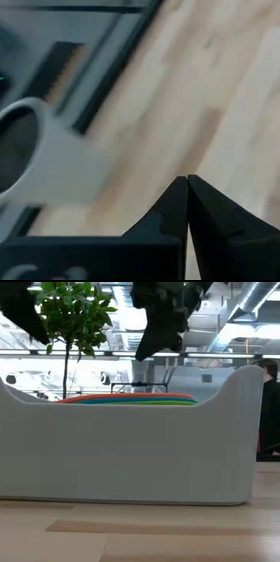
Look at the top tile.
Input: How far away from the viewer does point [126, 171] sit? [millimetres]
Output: About 382 mm.
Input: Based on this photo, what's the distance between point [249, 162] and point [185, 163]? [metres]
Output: About 0.082 m.
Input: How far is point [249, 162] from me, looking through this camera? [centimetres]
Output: About 29.3 cm.
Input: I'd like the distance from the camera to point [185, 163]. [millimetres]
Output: About 336 mm.
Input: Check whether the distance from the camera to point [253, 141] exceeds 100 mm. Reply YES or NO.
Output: YES.
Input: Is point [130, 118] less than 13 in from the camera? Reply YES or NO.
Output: NO.
